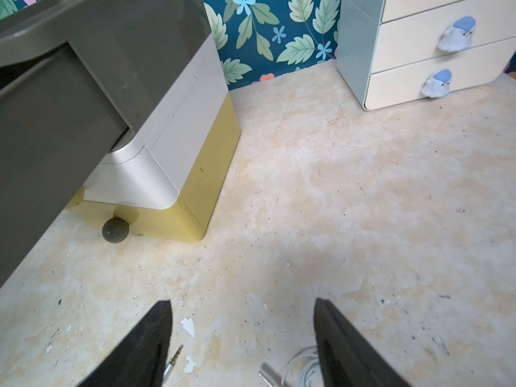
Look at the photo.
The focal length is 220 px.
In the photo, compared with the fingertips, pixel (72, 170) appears higher.
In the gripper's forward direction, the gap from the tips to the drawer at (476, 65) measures 10.2in.
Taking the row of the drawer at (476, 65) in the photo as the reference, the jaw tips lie below it.
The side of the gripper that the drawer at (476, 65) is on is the right.
